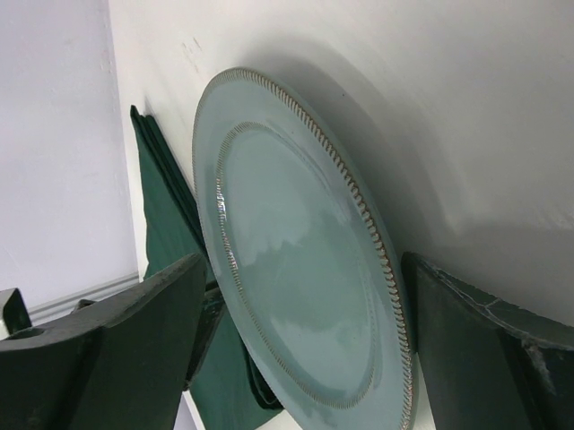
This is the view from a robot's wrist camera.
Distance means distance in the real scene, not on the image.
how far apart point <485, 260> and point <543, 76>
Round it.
5 cm
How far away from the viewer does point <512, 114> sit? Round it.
10 cm
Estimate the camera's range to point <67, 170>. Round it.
68 cm
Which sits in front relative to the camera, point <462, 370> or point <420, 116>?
Point <462, 370>
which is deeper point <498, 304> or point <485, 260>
Point <485, 260>
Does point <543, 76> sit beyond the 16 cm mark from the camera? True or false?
False
